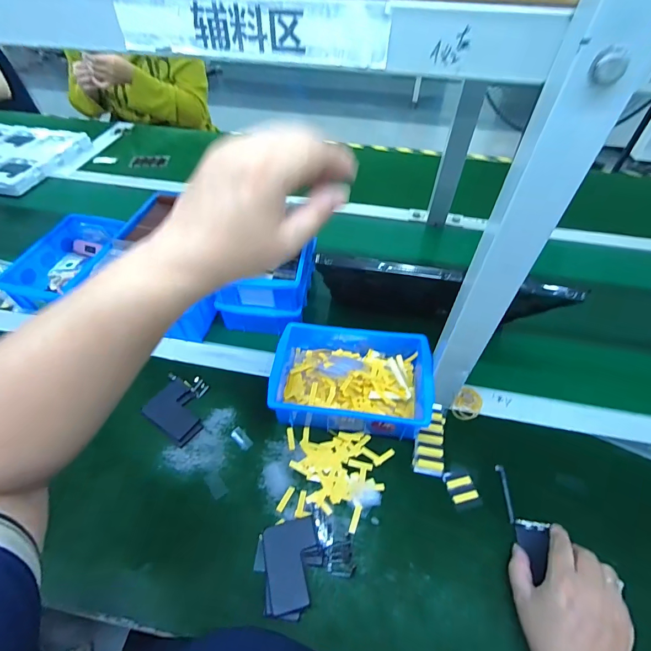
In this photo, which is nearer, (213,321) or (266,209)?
(266,209)

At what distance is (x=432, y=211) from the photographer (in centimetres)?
79.1

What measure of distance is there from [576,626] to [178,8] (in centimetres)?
58.1

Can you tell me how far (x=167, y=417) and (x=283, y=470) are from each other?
0.174 metres

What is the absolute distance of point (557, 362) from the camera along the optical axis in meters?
0.953

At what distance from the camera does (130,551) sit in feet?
1.294

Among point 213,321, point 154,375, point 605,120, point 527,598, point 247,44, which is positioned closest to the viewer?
point 605,120

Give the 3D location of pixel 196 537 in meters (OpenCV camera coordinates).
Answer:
(-0.144, 0.237, 0.409)

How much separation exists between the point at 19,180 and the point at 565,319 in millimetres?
1363

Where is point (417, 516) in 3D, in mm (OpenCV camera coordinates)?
(106, 220, 422)

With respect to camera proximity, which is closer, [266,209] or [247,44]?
[266,209]

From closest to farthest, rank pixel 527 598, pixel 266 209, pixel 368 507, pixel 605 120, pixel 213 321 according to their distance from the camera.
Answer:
pixel 266 209 < pixel 605 120 < pixel 527 598 < pixel 368 507 < pixel 213 321

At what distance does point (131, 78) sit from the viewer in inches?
43.19

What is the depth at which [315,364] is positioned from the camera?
0.521 metres

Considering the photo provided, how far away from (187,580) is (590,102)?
0.531 meters

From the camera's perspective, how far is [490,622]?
36.0 cm

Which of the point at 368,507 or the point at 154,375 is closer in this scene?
the point at 368,507

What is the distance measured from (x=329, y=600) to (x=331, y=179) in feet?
1.308

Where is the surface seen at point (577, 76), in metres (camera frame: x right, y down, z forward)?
(0.148, -0.146, 0.215)

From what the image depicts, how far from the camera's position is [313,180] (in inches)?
8.33

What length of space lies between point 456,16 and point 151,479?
0.527 meters

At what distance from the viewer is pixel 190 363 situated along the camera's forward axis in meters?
0.547

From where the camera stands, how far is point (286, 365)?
1.679 feet
